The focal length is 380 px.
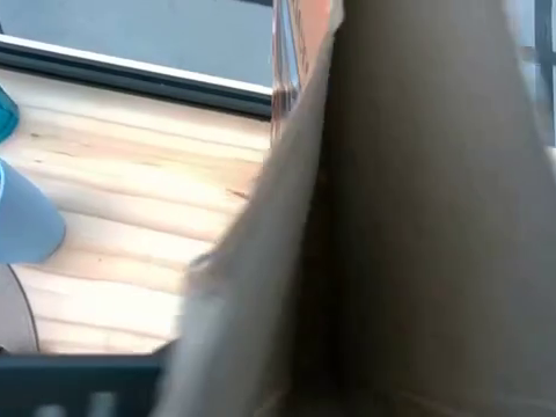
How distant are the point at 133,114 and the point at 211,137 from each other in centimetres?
8.6

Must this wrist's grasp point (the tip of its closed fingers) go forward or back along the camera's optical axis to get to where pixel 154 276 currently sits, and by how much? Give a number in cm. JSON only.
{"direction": "forward", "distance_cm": 22.9}

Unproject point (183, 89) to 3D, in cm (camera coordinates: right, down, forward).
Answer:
(-9.6, -12.1, 38.8)

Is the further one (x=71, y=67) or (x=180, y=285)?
(x=71, y=67)

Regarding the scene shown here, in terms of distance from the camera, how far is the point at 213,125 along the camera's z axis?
39.1 cm

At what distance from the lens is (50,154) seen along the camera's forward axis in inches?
14.96

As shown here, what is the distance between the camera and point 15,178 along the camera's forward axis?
10.59 inches

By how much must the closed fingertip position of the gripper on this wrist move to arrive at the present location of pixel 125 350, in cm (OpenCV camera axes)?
(-14.3, 9.9, 20.8)

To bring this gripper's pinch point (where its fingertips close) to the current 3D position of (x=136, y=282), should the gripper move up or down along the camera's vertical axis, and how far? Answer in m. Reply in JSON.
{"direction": "down", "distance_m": 0.046}

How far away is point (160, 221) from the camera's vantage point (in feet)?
1.17

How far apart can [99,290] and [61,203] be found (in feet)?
0.31

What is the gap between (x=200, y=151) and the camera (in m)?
0.38

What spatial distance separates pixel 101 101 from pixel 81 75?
0.110 feet

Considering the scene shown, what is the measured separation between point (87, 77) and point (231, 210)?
0.21 metres

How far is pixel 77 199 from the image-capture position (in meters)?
0.36

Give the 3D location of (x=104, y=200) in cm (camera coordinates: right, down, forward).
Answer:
(-16.4, -0.7, 36.3)

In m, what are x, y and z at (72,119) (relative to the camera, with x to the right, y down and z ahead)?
(-0.211, -0.091, 0.394)

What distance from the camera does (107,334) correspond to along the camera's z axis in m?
0.32

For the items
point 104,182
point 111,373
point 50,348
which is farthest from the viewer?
point 104,182

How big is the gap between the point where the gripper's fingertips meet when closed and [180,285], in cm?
25.3

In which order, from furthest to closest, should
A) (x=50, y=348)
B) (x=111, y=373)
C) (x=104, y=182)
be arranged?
(x=104, y=182)
(x=50, y=348)
(x=111, y=373)

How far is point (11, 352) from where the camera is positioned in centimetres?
31.4

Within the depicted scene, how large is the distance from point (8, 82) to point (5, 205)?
0.23 m

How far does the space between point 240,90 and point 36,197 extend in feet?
0.68

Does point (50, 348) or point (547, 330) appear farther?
point (50, 348)

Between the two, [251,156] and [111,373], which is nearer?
[111,373]

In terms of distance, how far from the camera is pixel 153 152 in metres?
0.38
